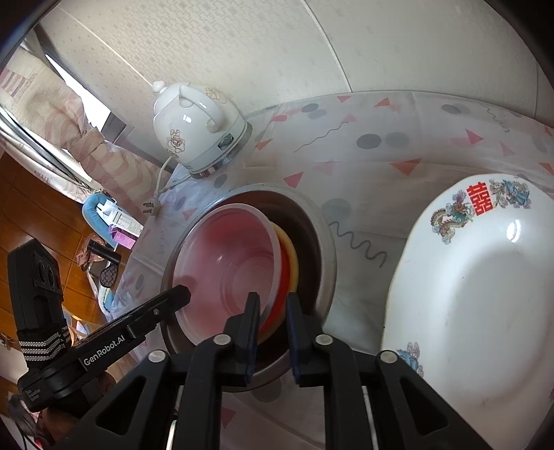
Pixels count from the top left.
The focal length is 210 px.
Query: What depth does the camera see the point at (417, 342) at?
Result: 3.4 inches
Query: What's the camera's distance to the point at (214, 316)?
Result: 6.8 inches
Query: Say how much deeper the point at (221, 275) sits than the point at (290, 288).
Result: 2.4 inches
Query: Depth to the point at (258, 97), please.
Result: 13.9 inches
Query: The point at (206, 178) nearer to the lens than the point at (106, 351)?
Result: No
